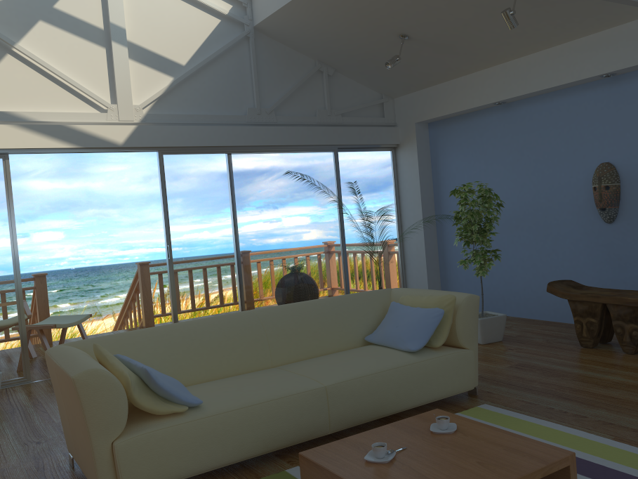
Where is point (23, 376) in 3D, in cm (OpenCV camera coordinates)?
(-254, 118, 543)

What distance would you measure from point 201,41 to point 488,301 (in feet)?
13.3

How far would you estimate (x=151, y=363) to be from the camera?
3.45 m

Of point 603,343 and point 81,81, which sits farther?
point 81,81

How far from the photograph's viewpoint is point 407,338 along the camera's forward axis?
376 centimetres

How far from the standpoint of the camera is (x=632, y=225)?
17.2 feet

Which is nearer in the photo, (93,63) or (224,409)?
(224,409)

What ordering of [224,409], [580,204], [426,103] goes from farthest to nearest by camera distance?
[426,103] → [580,204] → [224,409]

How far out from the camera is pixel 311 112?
6.94m

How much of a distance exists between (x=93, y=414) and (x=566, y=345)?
3.79 m

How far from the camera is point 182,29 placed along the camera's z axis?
6.17 m

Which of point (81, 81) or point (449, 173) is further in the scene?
point (449, 173)

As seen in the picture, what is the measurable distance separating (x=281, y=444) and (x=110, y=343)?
111 centimetres

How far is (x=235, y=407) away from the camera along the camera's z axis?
3020 mm

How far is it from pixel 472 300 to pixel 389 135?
3851 millimetres

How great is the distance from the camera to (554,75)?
5.53 metres

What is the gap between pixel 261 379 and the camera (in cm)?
341

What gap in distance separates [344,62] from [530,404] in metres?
4.43

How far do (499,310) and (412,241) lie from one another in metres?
1.37

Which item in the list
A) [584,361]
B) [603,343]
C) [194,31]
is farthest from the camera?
[194,31]

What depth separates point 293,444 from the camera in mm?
3170

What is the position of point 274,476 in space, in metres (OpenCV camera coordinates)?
(-0.21, 1.12, 2.95)

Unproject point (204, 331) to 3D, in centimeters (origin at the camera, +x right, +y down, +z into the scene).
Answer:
(-67, 54, 370)
